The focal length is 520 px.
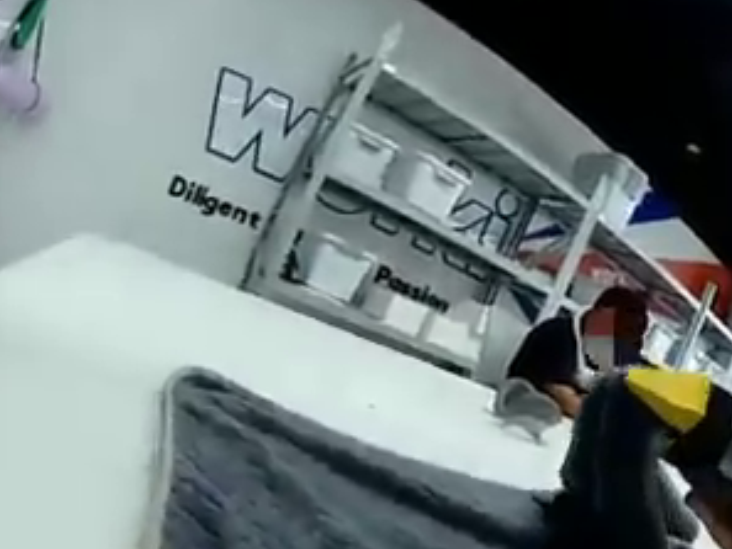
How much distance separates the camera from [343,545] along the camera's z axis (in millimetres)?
257

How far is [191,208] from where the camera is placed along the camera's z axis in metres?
2.62

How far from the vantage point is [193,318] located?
680 mm

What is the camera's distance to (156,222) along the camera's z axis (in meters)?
2.56

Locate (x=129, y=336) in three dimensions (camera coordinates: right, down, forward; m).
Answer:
(-0.243, 0.055, 0.492)

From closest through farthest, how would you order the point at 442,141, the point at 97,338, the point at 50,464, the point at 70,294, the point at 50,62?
the point at 50,464
the point at 97,338
the point at 70,294
the point at 50,62
the point at 442,141

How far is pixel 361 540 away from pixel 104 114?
2623mm

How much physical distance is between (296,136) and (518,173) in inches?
49.65

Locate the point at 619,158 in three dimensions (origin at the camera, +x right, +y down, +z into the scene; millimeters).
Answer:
(1519, -761, 2872)

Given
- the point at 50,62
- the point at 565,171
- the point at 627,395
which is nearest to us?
the point at 627,395

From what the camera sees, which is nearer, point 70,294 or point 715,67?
point 70,294

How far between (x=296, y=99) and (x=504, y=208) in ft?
4.83

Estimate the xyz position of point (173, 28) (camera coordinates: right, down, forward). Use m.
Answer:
(-1.006, -1.306, 2.362)

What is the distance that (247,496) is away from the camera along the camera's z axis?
272 mm

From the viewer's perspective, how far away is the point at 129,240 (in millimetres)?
2522

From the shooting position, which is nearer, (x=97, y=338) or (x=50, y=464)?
(x=50, y=464)

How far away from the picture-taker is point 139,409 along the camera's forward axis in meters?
0.34

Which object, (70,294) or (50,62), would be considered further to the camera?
(50,62)

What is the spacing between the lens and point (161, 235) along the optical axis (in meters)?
2.59

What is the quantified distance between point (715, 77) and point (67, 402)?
10.444ft

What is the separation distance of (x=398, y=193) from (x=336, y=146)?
0.39 metres

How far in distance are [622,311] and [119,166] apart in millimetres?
2388

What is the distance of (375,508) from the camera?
32.8 centimetres
